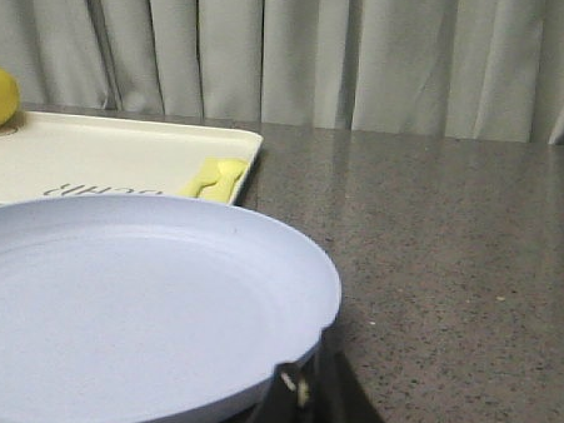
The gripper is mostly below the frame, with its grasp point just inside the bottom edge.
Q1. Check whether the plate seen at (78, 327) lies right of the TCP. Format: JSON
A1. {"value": false}

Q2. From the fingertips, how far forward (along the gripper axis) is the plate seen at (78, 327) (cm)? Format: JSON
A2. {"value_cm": 17.0}

